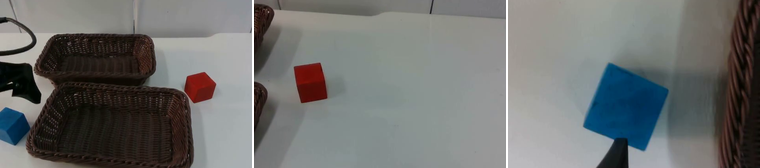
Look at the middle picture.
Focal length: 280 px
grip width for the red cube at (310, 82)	0.049 m
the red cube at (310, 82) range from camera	0.487 m
